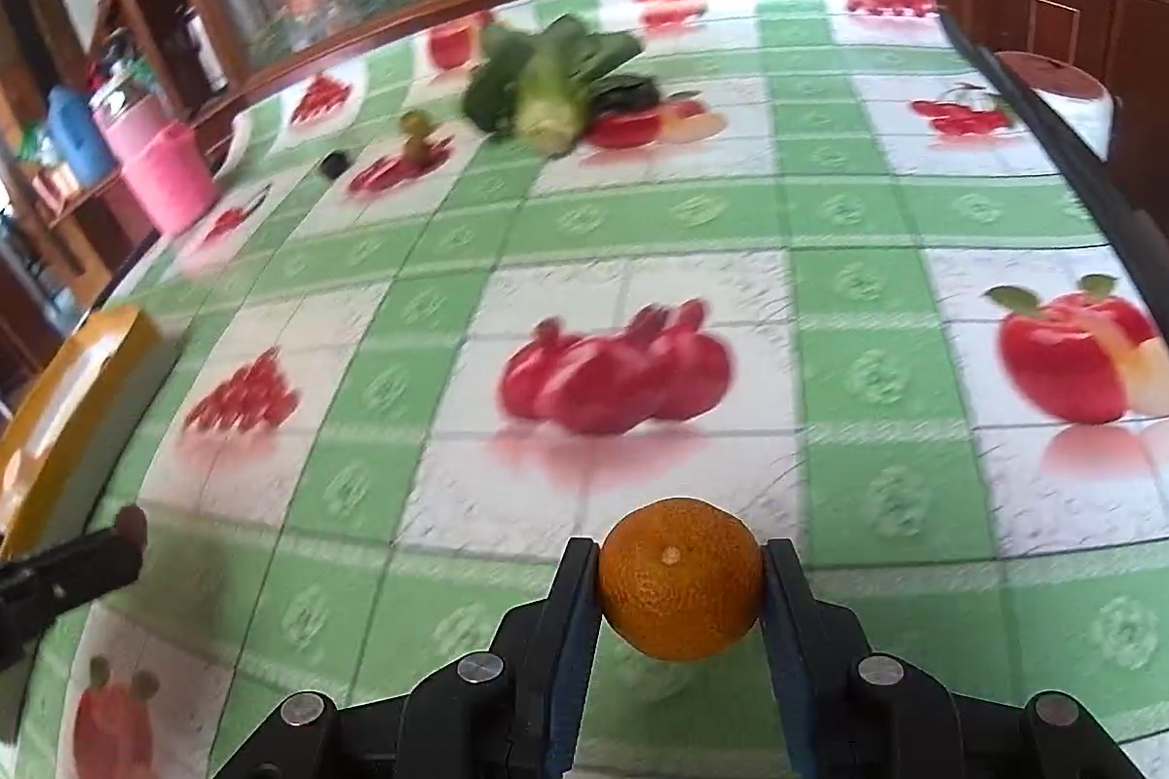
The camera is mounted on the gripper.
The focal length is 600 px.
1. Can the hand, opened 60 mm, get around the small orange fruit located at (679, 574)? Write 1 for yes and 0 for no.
1
